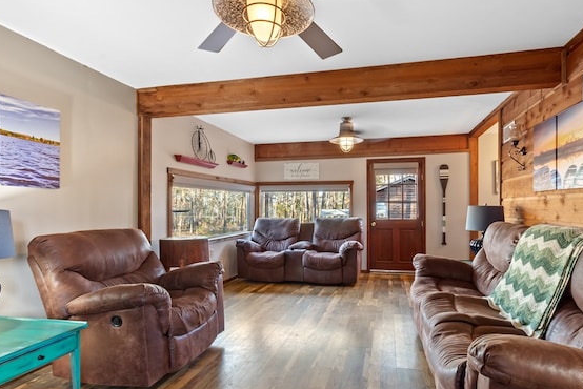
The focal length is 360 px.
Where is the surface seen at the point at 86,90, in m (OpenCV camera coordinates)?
(-1.77, -0.90, 3.24)

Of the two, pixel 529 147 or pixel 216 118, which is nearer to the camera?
pixel 529 147

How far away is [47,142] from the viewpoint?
9.35 feet

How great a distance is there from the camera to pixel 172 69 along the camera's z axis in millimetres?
3315

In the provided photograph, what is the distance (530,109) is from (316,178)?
387cm

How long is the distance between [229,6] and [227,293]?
388 centimetres

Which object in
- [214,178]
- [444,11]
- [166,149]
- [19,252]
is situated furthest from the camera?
[214,178]

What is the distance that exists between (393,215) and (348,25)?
453 centimetres

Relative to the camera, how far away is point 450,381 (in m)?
1.52

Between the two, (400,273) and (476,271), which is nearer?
(476,271)

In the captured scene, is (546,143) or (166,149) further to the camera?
(166,149)

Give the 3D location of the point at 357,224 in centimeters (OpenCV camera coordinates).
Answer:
(109, 50, 591)

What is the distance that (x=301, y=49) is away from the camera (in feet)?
9.19

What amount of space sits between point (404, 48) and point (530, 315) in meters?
2.05

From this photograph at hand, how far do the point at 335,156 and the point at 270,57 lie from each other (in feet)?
12.6

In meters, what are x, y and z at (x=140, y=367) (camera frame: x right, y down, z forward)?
(-0.92, 1.06, 2.24)

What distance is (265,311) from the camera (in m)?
3.98

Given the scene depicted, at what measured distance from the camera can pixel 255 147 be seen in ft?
23.2

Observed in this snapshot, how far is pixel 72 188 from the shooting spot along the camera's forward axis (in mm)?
3078

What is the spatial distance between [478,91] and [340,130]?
2.26 m

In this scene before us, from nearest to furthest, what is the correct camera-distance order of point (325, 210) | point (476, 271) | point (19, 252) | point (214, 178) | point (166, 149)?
point (19, 252), point (476, 271), point (166, 149), point (214, 178), point (325, 210)

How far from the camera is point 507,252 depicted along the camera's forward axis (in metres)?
2.71

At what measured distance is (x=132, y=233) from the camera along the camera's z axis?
10.6ft
